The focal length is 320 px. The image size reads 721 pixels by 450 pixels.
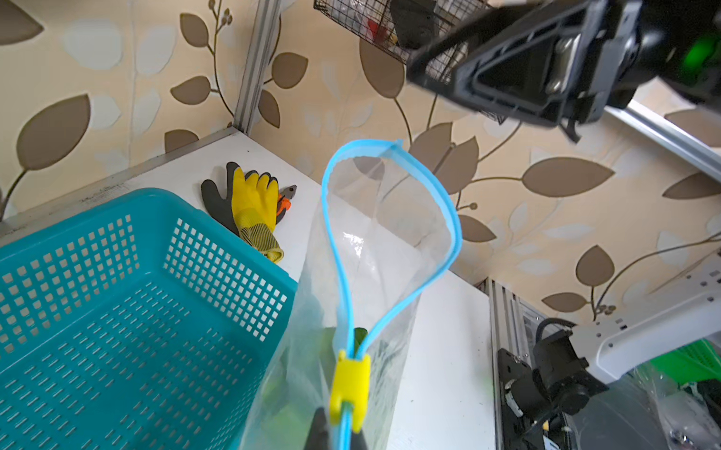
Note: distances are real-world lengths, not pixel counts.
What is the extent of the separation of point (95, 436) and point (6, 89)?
35.7 cm

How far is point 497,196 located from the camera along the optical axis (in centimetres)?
73.9

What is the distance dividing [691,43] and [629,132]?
43.9cm

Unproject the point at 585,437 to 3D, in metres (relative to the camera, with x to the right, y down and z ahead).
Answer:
(0.396, 0.355, 0.574)

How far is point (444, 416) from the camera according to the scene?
471mm

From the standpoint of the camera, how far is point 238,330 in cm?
40.0

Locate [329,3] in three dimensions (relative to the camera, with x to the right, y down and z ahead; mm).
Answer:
(-54, -339, 538)

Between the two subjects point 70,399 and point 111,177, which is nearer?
point 70,399

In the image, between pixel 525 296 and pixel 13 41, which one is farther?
pixel 525 296

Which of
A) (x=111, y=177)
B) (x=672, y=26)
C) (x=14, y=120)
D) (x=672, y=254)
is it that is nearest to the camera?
(x=672, y=26)

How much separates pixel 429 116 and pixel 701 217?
1.779 feet

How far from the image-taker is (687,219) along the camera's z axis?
66.2 centimetres

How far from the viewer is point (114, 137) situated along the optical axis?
0.479 m

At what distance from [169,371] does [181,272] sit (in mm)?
120

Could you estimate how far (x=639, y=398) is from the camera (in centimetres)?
74.5

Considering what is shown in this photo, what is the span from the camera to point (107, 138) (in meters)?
0.468

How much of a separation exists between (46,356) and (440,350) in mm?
536

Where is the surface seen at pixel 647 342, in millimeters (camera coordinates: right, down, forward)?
(360, 140, 422)

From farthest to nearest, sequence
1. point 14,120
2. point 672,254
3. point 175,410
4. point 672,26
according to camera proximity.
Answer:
point 672,254, point 14,120, point 175,410, point 672,26

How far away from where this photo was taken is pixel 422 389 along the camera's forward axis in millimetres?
484

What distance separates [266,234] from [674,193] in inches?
29.91

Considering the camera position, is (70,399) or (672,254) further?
(672,254)

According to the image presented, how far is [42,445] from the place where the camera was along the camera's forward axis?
24.6 cm
